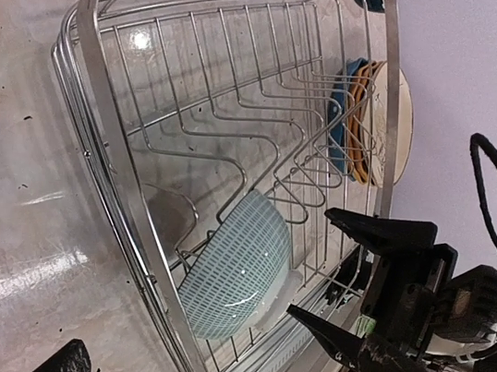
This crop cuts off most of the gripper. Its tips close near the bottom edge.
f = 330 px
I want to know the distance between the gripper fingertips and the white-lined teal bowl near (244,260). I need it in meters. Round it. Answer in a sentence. From the fingertips, the distance to the white-lined teal bowl near (244,260) comes to 0.08 m.
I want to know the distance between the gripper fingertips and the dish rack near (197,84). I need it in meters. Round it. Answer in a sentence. From the fingertips, the distance to the dish rack near (197,84) comes to 0.21 m.
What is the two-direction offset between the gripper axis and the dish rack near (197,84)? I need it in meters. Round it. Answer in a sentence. The alignment correction needed for the dish rack near (197,84) in the gripper's frame is 0.02 m left and 0.06 m up.
